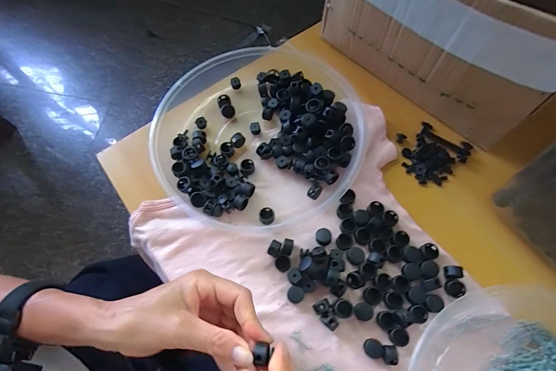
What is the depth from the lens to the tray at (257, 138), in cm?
34.7
